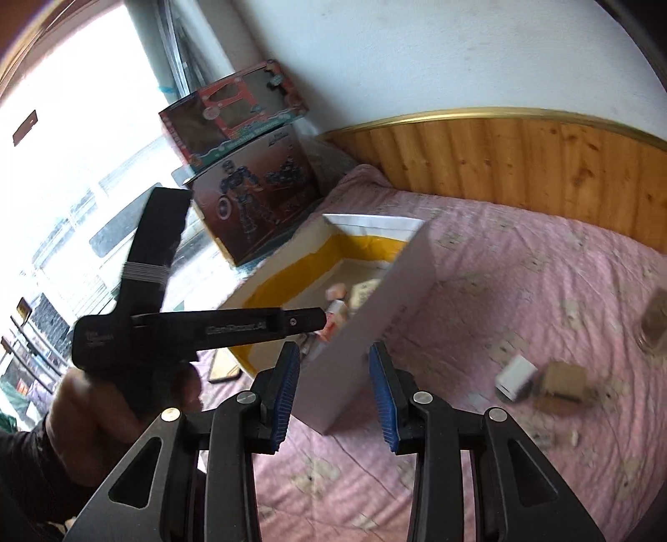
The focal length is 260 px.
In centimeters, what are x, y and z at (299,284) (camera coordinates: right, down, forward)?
(-6.5, 0.3, 48.9)

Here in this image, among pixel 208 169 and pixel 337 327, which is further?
pixel 208 169

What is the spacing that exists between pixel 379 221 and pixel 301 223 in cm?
48.9

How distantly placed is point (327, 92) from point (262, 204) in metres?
0.439

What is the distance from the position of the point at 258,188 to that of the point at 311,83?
41.7cm

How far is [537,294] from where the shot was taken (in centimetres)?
29.6

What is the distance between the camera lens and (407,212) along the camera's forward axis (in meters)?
0.625

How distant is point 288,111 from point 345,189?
1.222 ft

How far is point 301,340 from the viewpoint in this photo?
42.5 cm

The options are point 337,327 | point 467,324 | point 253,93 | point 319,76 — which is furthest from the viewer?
point 253,93

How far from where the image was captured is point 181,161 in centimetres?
64.9

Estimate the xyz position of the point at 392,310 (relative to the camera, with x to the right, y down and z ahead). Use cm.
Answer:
(7.4, 3.6, 31.8)

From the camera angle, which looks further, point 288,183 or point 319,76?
point 288,183

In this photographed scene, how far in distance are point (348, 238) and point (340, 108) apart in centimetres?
50.6

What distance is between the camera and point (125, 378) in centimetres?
8.6

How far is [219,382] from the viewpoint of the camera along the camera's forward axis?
1.396 ft

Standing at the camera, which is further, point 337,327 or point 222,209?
point 222,209

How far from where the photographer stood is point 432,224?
54.2cm

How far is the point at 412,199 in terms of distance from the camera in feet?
2.188

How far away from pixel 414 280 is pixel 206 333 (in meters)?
0.300

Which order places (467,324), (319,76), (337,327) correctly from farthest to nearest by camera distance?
(319,76)
(337,327)
(467,324)

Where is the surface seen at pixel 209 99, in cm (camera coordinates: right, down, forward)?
(-41.6, -61.4, 62.6)

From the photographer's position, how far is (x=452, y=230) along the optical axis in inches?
19.52
